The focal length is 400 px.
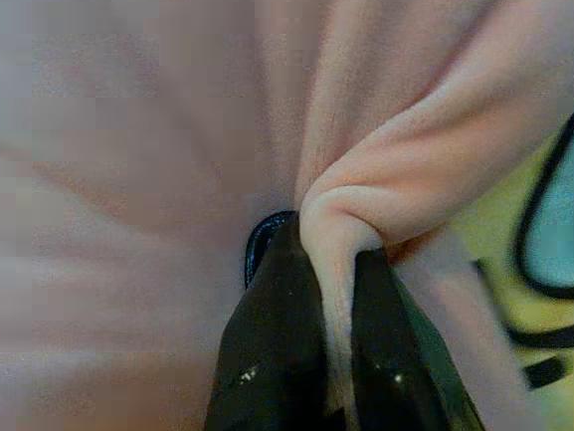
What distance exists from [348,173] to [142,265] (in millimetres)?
47

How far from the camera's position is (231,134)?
8.7 cm

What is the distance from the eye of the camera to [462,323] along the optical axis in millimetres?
98

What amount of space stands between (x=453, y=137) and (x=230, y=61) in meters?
0.046

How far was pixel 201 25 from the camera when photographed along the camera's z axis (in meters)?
0.075

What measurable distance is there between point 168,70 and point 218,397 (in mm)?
60

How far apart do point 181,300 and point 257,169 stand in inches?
1.32

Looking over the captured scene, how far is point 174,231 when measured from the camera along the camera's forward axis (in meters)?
0.089

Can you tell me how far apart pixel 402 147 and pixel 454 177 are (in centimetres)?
1.1

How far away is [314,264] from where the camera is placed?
69 mm

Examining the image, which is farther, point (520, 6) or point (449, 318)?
point (449, 318)

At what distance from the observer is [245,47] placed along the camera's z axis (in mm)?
79

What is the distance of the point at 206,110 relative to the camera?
0.083m

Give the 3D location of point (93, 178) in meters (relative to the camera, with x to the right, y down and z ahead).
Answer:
(-0.039, -0.007, 0.079)

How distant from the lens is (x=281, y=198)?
95 mm

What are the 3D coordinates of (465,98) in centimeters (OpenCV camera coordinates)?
(3.1, -2.1, 7.0)

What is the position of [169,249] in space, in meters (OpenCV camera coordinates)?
(-0.026, 0.008, 0.088)

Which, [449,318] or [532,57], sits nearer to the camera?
[532,57]

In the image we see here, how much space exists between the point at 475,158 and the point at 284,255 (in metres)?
0.040

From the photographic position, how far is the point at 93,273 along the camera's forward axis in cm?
7.8
